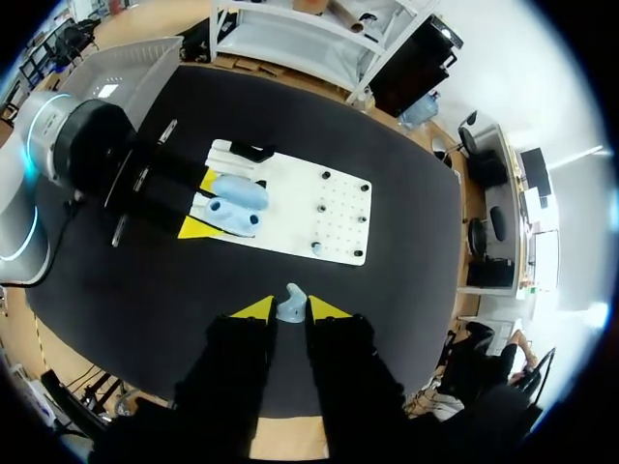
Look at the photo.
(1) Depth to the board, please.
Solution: 33.3 cm
